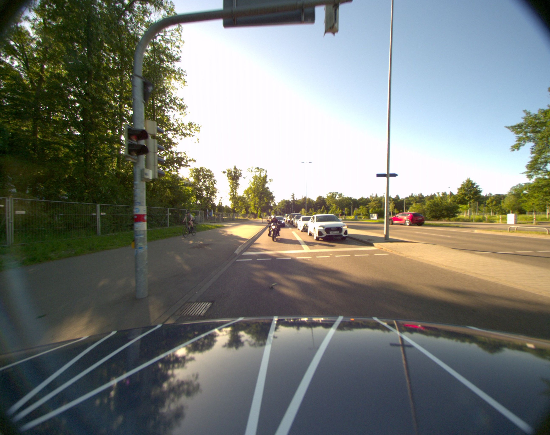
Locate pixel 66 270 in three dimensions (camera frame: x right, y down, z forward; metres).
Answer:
(-5.91, 1.44, 5.44)

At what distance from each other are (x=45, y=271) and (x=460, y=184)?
42.2 m

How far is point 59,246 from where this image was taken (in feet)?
24.3

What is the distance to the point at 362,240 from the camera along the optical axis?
10560 mm

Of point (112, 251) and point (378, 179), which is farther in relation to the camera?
point (378, 179)

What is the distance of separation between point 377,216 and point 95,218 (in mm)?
53127

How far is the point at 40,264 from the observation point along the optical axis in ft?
18.7

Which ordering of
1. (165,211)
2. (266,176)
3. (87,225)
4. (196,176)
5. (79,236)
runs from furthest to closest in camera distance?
(266,176) → (196,176) → (165,211) → (87,225) → (79,236)

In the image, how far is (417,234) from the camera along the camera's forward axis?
1390 cm

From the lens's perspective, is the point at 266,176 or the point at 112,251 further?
the point at 266,176

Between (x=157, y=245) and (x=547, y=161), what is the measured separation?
1709 inches

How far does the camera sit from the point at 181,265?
647 centimetres

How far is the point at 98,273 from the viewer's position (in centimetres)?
531

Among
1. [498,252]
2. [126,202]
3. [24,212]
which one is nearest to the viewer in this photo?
[498,252]

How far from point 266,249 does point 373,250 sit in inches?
193

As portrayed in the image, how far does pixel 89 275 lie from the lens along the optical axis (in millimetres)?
5174

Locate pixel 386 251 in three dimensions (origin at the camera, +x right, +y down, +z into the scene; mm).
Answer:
(4396, 1252, 7717)

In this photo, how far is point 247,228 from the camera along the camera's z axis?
73.6ft

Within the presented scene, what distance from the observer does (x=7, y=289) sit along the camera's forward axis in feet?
13.5

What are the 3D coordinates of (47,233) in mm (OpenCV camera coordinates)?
(-10872, 646, 9166)

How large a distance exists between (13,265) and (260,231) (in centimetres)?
1434

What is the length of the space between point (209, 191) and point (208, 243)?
2316 inches

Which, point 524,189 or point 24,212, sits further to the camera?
point 524,189
